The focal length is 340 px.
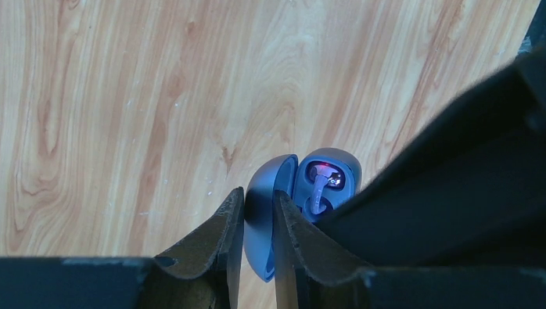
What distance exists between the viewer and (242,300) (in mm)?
325

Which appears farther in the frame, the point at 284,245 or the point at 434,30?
the point at 434,30

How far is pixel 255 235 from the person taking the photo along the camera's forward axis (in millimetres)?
149

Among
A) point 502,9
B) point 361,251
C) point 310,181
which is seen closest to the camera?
point 361,251

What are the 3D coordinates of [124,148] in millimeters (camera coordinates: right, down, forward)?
(-130, -5, 292)

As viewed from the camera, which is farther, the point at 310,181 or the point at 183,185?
the point at 183,185

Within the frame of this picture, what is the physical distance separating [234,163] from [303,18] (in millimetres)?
133

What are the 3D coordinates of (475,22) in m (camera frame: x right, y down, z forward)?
(0.161, -0.106, 0.274)

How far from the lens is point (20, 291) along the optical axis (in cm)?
3.2

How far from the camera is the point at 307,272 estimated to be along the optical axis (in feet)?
0.21

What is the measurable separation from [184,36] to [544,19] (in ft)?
0.96

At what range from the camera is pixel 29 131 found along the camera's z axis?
287 mm

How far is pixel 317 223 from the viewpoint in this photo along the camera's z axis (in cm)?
10.3

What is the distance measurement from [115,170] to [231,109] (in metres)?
0.12

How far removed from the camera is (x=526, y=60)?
52 mm

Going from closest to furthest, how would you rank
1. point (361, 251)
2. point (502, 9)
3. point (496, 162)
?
point (496, 162) < point (361, 251) < point (502, 9)

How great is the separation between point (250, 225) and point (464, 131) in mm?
102

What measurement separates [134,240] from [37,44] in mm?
188

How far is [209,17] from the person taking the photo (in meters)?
0.27

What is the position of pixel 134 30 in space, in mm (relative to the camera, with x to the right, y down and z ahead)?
(-113, -101, 271)

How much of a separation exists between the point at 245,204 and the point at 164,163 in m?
0.17

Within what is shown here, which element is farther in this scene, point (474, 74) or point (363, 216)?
point (474, 74)

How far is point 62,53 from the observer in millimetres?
274
